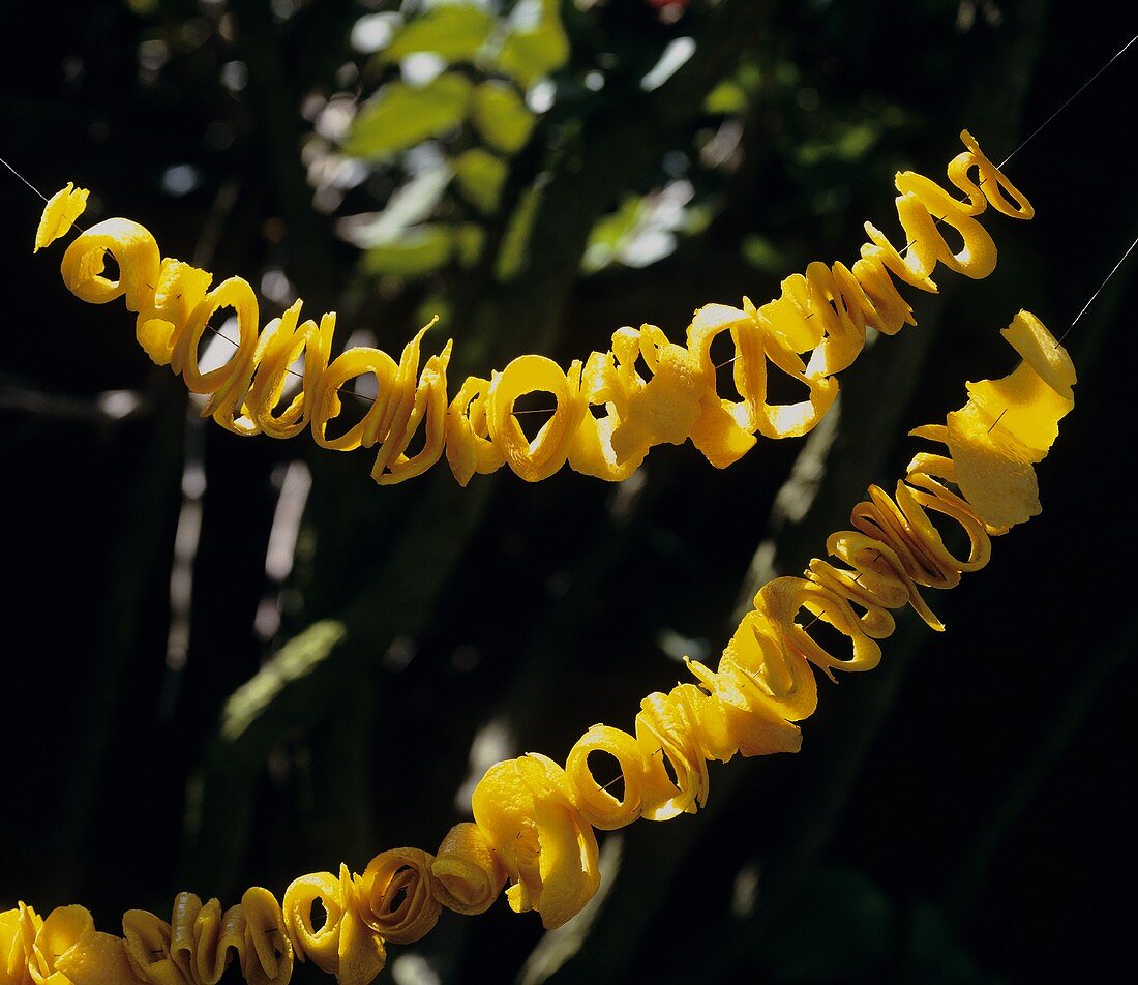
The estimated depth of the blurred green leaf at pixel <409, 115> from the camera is 1307 mm.
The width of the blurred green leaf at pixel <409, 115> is 41 mm.
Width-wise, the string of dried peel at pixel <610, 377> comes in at 49 mm.
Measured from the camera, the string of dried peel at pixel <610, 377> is 867 mm away.
